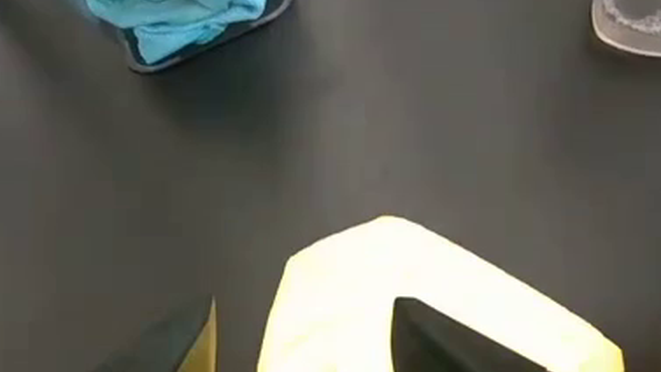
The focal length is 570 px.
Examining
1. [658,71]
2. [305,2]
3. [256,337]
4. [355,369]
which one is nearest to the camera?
[355,369]

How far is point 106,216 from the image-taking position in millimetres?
399

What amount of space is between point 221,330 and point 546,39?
297 mm

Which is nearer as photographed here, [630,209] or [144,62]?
[630,209]

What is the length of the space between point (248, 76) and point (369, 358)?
232 mm

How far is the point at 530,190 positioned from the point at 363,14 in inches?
7.09

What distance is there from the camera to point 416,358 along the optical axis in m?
0.093

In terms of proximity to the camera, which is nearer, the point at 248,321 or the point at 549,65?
the point at 248,321

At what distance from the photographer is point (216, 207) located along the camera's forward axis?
39.3 cm

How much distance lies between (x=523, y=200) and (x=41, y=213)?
34.0 cm

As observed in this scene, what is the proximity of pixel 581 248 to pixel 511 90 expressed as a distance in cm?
11.6

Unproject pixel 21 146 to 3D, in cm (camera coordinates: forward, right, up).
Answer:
(43.2, -24.9, 3.3)

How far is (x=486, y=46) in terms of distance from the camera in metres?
0.423

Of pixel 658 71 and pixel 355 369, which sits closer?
pixel 355 369

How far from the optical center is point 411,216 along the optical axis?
377mm

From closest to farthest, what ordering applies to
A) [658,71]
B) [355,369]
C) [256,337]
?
1. [355,369]
2. [256,337]
3. [658,71]

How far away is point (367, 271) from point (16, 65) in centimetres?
35.4

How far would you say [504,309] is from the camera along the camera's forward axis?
323mm

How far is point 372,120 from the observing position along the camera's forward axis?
0.409m

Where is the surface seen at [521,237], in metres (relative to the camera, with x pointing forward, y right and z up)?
(0.365, 0.115, -0.032)

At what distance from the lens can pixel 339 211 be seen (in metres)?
0.384

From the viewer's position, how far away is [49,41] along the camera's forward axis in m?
0.473

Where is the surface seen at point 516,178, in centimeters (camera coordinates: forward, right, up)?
(38.1, 11.6, 0.4)
